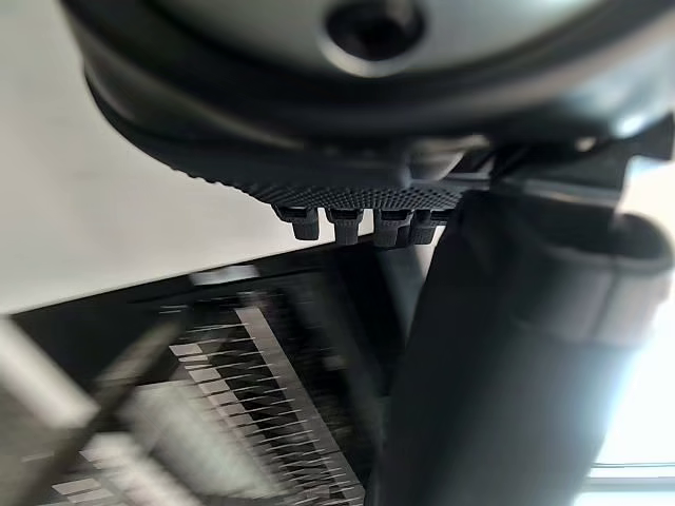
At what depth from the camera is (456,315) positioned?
5.0 centimetres

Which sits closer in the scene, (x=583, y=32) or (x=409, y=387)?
(x=583, y=32)

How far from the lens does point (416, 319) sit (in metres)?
0.06

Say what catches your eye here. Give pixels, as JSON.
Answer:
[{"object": "rack", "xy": [242, 421]}]

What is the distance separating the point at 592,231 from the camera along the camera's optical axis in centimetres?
4.3

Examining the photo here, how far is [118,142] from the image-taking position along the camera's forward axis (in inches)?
9.84

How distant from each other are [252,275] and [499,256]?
0.950 ft

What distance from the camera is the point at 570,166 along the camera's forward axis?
4.8 cm

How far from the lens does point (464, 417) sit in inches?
1.92

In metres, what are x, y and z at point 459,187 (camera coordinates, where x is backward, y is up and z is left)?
(-0.064, 0.017, -0.022)

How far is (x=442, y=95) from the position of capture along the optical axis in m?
0.04

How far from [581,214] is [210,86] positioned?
0.184ft

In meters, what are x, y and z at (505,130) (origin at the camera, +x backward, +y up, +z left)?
(-0.047, 0.021, -0.023)

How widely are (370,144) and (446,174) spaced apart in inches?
0.61

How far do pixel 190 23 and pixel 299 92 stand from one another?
0.01 meters

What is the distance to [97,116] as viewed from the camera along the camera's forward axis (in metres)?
0.24
